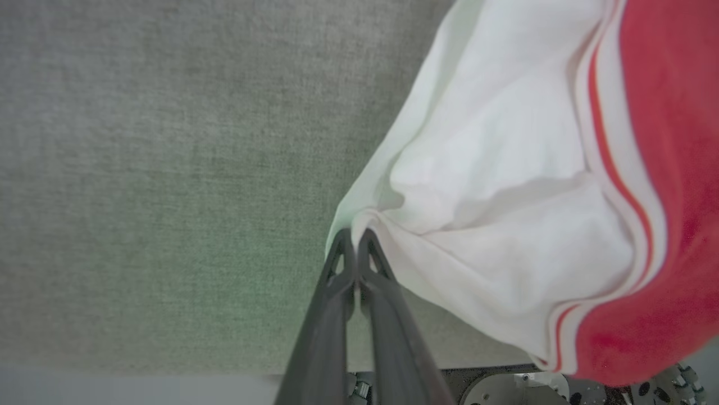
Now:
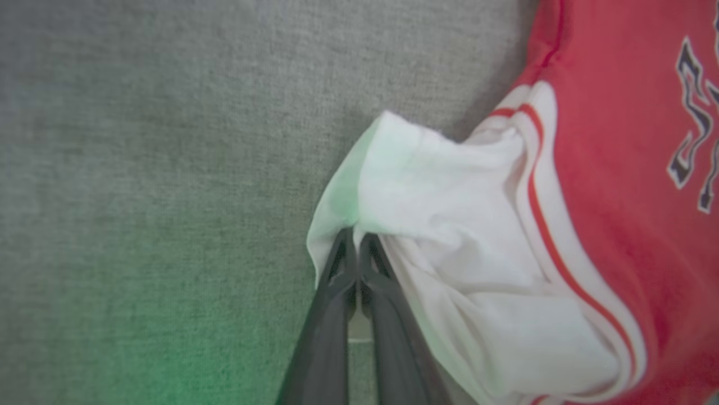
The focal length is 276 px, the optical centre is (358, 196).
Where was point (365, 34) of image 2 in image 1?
out of view
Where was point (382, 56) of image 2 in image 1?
out of view
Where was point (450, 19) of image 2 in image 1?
out of view
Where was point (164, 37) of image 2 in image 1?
out of view
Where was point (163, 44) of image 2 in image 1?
out of view
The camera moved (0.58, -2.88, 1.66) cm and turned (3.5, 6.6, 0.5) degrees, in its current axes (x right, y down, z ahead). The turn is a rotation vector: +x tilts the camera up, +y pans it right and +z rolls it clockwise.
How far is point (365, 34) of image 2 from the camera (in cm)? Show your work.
In image 1: out of view, so can't triangulate
Depth ≈ 9.7 cm
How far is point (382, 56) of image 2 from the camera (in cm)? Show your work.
In image 1: out of view, so can't triangulate
Depth ≈ 9.9 cm
